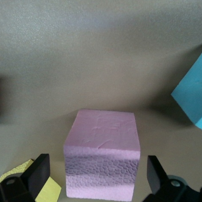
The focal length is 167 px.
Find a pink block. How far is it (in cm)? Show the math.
Pixel: (101, 157)
Edge pixels: (63, 152), (139, 157)
Apparent size = √((139 − 63)² + (157 − 152)²) = 76 px
True size ≈ 5.9 cm
Depth = focal length × true size ÷ apparent size = 167 × 5.9 ÷ 76 = 13.0 cm
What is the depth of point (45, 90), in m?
0.176
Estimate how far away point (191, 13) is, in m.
0.141
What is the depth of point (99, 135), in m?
0.141
